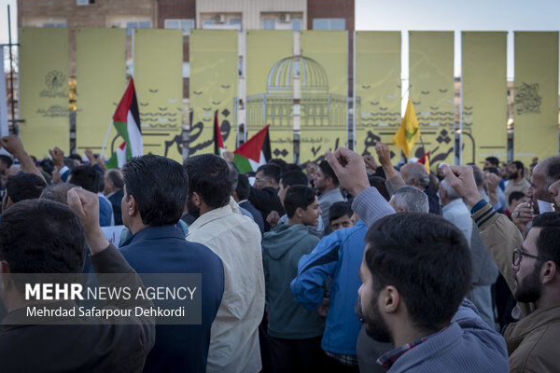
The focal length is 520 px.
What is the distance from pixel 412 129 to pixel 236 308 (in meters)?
9.29

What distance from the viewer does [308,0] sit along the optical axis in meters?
29.7

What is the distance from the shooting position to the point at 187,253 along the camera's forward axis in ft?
6.41

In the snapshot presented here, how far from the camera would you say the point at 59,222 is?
1324 millimetres

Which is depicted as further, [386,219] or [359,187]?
[359,187]

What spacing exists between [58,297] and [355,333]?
5.67 ft

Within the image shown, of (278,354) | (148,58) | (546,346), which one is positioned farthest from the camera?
(148,58)

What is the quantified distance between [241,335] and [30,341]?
1.32 metres

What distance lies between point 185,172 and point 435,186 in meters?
4.73

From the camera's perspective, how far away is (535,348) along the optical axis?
1614 millimetres

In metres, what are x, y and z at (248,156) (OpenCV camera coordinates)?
(-0.47, -0.45, 7.78)

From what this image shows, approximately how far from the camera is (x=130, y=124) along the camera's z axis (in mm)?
6039

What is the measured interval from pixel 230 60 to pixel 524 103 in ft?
31.4

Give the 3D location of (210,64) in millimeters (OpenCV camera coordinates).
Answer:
(-2196, -3848, 16384)

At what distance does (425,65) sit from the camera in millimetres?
16554

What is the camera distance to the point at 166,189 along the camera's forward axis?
191 centimetres

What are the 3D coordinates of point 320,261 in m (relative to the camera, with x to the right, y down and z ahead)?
(0.21, 0.40, 2.74)

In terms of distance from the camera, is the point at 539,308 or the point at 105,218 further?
the point at 105,218

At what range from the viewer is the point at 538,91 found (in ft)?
54.8

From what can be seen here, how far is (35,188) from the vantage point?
9.97ft

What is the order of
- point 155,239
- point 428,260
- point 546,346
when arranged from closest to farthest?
point 428,260, point 546,346, point 155,239

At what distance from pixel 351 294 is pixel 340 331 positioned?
21 centimetres

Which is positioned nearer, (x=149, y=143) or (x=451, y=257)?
(x=451, y=257)
